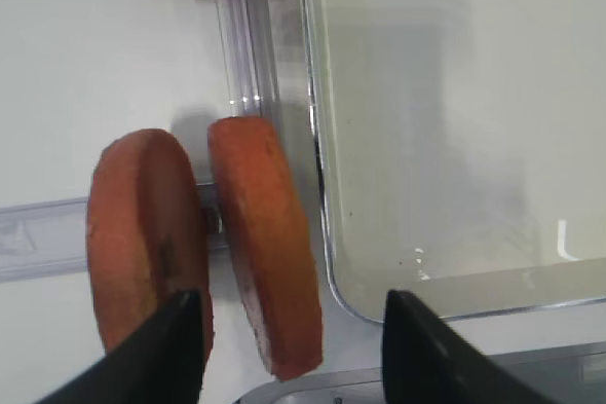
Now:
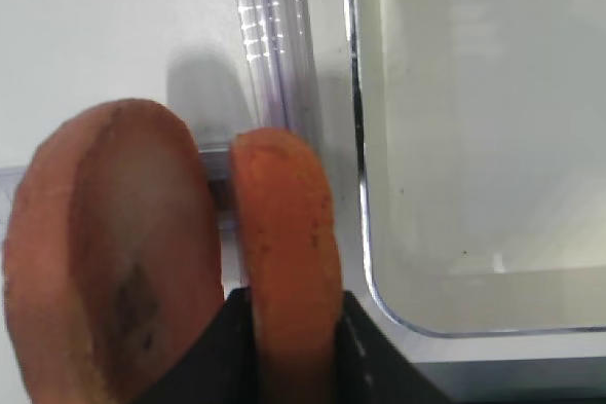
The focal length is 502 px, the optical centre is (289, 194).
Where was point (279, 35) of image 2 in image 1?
[257, 97]
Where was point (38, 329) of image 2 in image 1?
[114, 258]
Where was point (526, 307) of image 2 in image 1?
[448, 301]
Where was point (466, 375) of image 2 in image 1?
hidden
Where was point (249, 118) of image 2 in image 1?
hidden
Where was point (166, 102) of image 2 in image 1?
hidden
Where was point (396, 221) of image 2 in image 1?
[347, 239]
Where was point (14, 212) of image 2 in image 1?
[96, 184]
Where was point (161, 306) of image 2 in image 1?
[181, 274]
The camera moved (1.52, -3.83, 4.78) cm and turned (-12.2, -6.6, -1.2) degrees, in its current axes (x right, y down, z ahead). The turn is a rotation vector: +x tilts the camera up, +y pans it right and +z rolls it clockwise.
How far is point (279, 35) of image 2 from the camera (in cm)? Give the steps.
In image 1: (257, 97)
Lens distortion: small
Without the rotation = (257, 97) rotated by (12.2, 6.6, 1.2) degrees = (318, -21)
Parallax in y = -21 - 35 = -56 px
Pixels from centre = -21 - 194 = -215 px
Depth = (focal length × move down - pixels from centre × move ahead) / parallax = (502 × (-3.83) - (-215) × 4.78) / (-56) = (-1922.66 - (-1027.7)) / (-56) = -894.96 / (-56) = 16.0 cm
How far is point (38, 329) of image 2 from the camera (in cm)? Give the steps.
In image 1: (114, 258)
Lens distortion: small
Without the rotation = (114, 258) rotated by (12.2, 6.6, 1.2) degrees = (177, 147)
Parallax in y = 147 - 329 = -182 px
Pixels from centre = 147 - 194 = -47 px
Depth = (focal length × move down - pixels from centre × move ahead) / parallax = (502 × (-3.83) - (-47) × 4.78) / (-182) = (-1922.66 - (-224.66)) / (-182) = -1698 / (-182) = 9.3 cm
